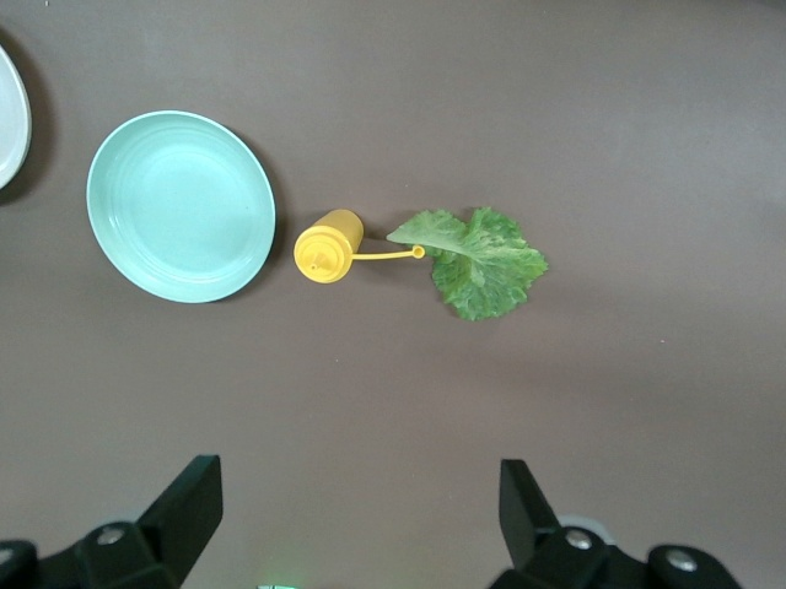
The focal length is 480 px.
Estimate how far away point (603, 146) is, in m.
0.489
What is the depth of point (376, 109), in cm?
48.6
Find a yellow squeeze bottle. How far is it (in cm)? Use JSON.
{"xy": [326, 248], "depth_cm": 37.5}
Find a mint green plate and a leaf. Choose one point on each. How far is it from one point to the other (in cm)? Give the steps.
Mint green plate: pixel (181, 207), depth ≈ 51.3 cm
Leaf: pixel (486, 266), depth ≈ 51.0 cm
Gap in the image plane ≈ 33.6 cm
Depth gap = 51.3 - 51.0 = 0.3 cm
Straight-line distance = sqrt(gap in the image plane^2 + depth gap^2) = sqrt(33.6^2 + 0.3^2) = 33.6 cm
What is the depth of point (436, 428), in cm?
58.7
